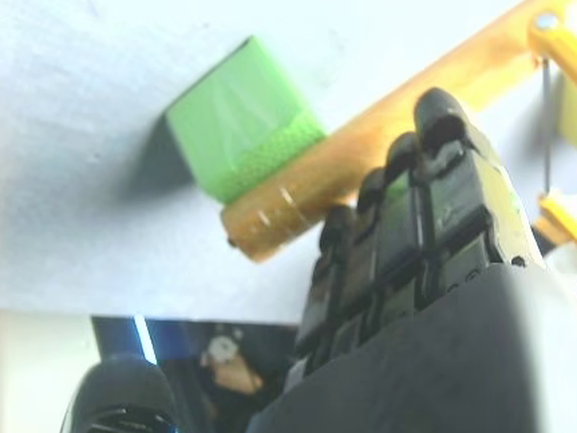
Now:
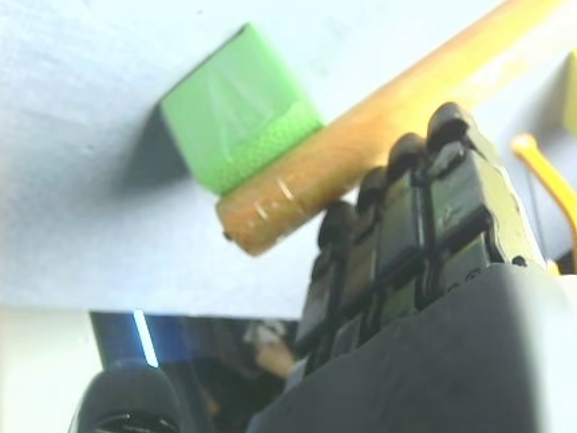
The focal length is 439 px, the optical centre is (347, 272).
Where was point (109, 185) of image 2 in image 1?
[115, 192]
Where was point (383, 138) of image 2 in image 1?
[383, 147]
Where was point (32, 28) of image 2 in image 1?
[44, 41]
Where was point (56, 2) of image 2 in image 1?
[67, 16]
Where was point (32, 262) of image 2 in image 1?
[39, 267]
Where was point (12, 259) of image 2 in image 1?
[19, 264]
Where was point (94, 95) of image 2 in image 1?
[102, 106]
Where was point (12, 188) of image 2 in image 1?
[21, 195]
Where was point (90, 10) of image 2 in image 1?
[99, 23]
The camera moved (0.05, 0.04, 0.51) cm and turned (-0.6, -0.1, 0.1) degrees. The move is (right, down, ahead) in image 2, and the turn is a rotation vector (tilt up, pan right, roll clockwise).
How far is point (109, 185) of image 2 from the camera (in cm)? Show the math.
Same point in image 1: (115, 192)
Lens distortion: small
Without the rotation = (115, 192) rotated by (0.6, 0.1, -0.1) degrees = (115, 188)
Disparity in x = 115 − 109 = 6 px, too small to triangulate
Depth ≈ 23.5 cm
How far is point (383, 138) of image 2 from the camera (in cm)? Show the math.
Same point in image 1: (383, 147)
Lens distortion: small
Without the rotation = (383, 147) rotated by (0.6, 0.1, -0.1) degrees = (384, 142)
Disparity in y = 142 − 138 = 4 px, too small to triangulate
Depth ≈ 17.0 cm
